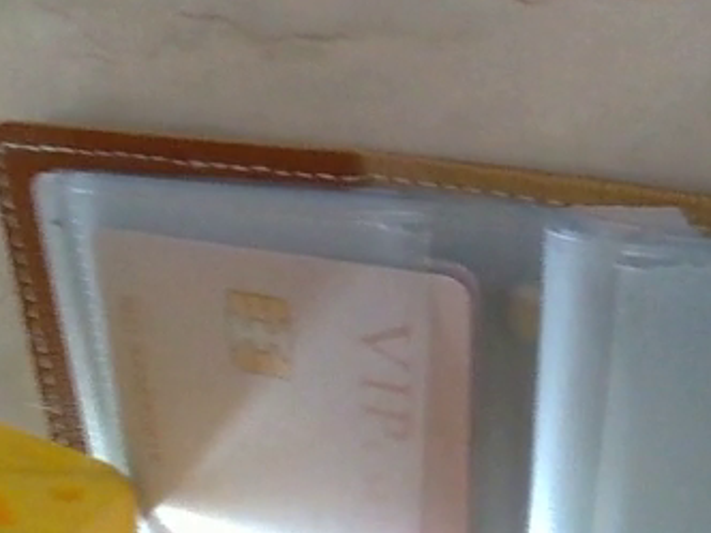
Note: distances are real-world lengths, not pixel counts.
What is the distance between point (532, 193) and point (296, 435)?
44 millimetres

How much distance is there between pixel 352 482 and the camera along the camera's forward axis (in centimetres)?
10.7

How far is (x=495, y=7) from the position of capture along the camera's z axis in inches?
3.47

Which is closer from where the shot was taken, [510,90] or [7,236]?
[510,90]

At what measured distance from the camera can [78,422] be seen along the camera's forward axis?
141 millimetres

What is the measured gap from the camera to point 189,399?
0.12m

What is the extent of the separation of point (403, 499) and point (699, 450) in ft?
0.12

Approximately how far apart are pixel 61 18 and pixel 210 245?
3.8 centimetres

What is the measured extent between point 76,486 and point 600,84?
0.09 meters

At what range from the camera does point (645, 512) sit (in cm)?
8.9

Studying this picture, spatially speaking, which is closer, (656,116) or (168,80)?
(656,116)

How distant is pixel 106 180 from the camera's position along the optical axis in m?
0.12

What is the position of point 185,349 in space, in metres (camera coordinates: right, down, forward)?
(-0.023, 0.011, 0.114)

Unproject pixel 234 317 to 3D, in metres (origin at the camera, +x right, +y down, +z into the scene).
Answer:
(-0.016, 0.007, 0.108)

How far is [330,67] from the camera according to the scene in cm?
9.9

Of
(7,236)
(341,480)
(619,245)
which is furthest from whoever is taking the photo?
(7,236)

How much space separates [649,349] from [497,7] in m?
0.04

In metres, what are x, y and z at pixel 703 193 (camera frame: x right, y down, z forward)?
(0.035, -0.007, 0.085)

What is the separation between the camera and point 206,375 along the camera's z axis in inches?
4.47

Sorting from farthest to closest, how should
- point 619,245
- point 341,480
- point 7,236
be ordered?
point 7,236, point 341,480, point 619,245

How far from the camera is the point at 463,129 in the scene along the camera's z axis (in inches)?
3.71

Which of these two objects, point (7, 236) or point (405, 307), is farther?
point (7, 236)

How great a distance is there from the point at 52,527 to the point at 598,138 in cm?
8.1
